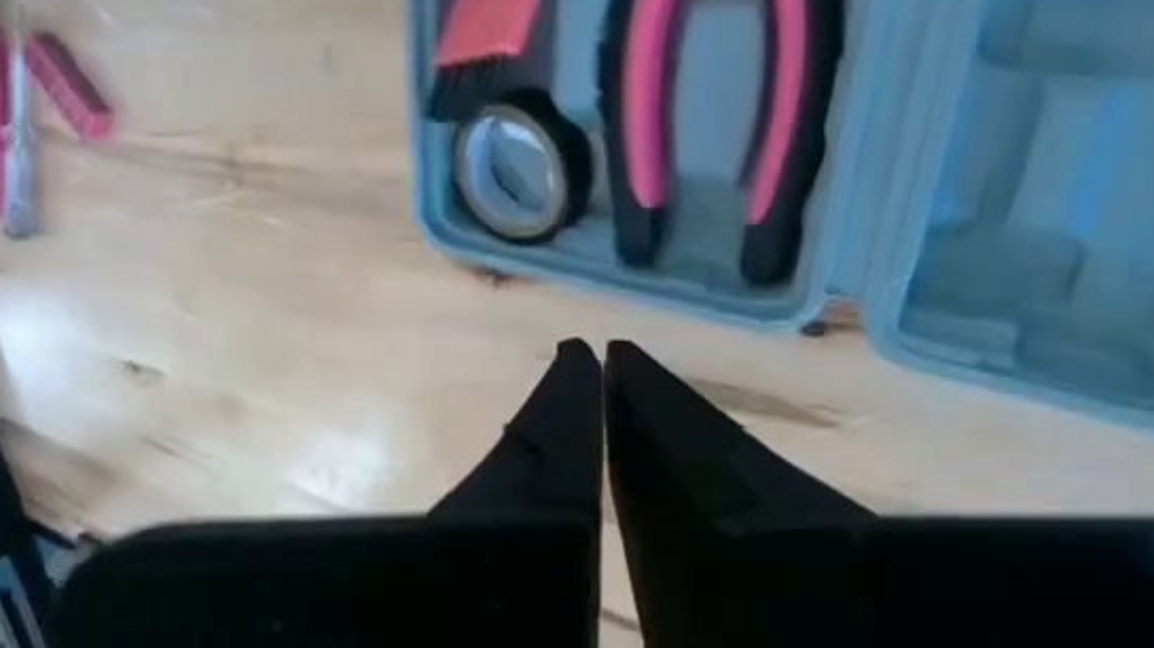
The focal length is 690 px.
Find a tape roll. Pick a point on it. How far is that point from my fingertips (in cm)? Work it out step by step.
Where the fingertips would meet: pixel (616, 384), depth ≈ 10.9 cm
Tape roll: pixel (521, 147), depth ≈ 20.3 cm
Forward = object depth - fingertip depth = 20.3 - 10.9 = 9.4 cm
Right of the fingertips ≈ -1.9 cm
Down from the fingertips ≈ -5.4 cm
Distance = √(forward² + right² + down²) = √(9.4² + (-1.9)² + (-5.4)²) = 11.0 cm
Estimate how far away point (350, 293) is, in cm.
27.7
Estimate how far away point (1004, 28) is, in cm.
14.5
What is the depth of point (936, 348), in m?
0.17
